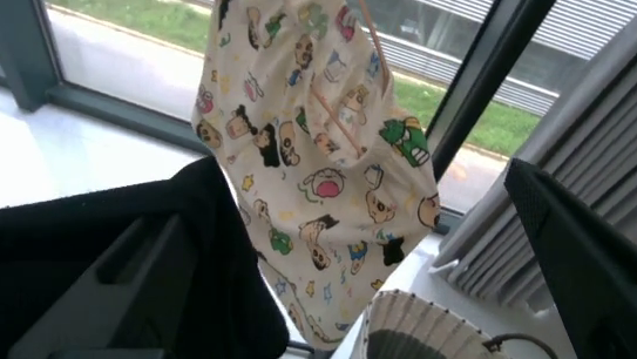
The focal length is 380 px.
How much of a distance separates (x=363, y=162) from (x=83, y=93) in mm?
1335

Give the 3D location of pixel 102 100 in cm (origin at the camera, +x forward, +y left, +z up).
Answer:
(133.6, 75.8, 27.9)

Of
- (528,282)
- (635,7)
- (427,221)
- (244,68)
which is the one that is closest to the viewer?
(427,221)

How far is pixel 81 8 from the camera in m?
1.142

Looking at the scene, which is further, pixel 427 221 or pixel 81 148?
pixel 81 148

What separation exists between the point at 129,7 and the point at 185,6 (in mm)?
190

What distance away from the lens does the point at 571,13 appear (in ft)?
2.954

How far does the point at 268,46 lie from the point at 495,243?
1009 millimetres

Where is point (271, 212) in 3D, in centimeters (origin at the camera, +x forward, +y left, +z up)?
(47.0, 5.8, -4.0)

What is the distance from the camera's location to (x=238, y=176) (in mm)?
530

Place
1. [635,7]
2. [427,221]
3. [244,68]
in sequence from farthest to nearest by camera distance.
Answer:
[635,7]
[244,68]
[427,221]

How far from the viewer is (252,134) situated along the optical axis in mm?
506

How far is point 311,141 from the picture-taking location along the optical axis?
0.421m

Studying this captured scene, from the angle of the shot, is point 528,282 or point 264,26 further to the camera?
point 528,282

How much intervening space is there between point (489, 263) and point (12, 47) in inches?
63.68

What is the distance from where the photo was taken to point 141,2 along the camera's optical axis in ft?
3.612

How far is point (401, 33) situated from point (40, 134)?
3.991 ft

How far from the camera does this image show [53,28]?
120.4cm

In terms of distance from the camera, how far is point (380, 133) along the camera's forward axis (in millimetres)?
333

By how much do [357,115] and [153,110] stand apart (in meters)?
1.163

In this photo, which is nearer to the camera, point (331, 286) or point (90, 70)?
point (331, 286)

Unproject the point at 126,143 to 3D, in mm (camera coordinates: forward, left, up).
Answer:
(1334, 673, 127)

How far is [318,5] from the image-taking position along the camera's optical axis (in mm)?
379
